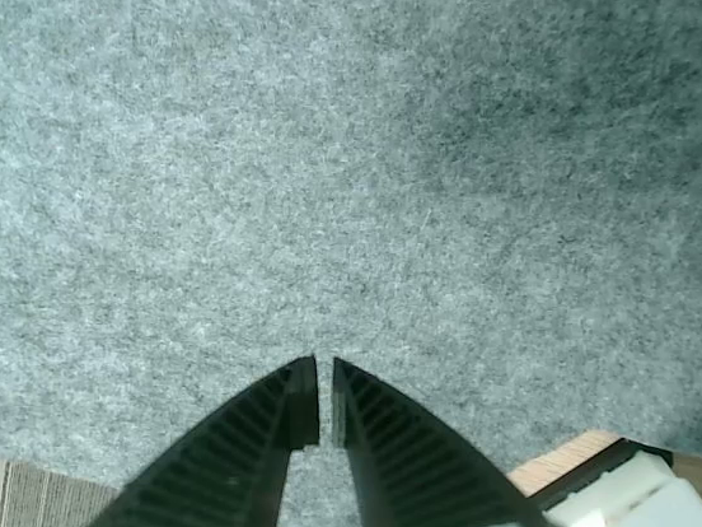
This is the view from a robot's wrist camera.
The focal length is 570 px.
Distance (the surface at [83, 250], the surface at [383, 251]) (cm): 10.7
the surface at [383, 251] observed depth (cm): 20.0
distance from camera to the surface at [141, 131] (cm): 19.0
distance the surface at [333, 462] to the surface at [94, 111] (cm): 15.6
